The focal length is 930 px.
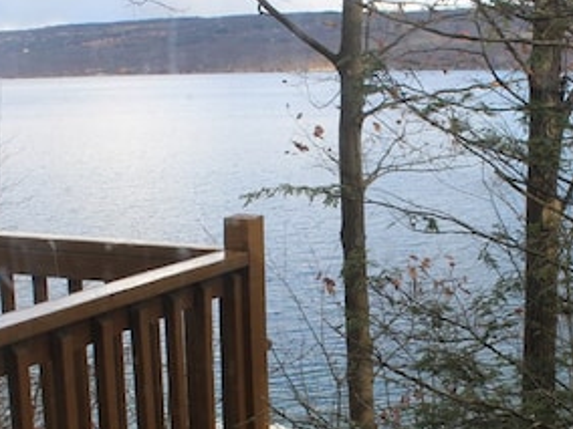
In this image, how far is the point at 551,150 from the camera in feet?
7.41

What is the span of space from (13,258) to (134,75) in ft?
1.52

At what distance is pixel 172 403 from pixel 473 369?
31.0 inches

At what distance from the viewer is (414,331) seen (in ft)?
8.09

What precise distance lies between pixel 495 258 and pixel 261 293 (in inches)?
24.4

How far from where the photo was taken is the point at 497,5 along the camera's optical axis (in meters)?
2.26

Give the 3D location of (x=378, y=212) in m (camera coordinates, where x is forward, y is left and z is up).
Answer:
(2.50, -0.25, 0.01)

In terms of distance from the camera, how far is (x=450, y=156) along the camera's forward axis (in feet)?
7.97

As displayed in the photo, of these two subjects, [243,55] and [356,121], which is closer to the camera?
[243,55]

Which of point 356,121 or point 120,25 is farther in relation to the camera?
point 356,121

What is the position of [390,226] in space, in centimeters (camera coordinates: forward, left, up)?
(248, -28, -3)

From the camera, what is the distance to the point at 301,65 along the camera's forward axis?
2.23 metres

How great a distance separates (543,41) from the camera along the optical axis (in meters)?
2.21

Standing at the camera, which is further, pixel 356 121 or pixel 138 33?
pixel 356 121

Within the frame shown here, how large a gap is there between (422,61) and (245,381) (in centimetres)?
94

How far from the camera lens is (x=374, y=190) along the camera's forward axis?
2.47m

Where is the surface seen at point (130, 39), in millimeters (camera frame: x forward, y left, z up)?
(1918, 307, 346)

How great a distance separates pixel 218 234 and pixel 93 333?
1.50 feet

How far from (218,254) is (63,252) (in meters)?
0.33

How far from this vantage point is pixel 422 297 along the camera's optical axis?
248 centimetres

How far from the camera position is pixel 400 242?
248 centimetres
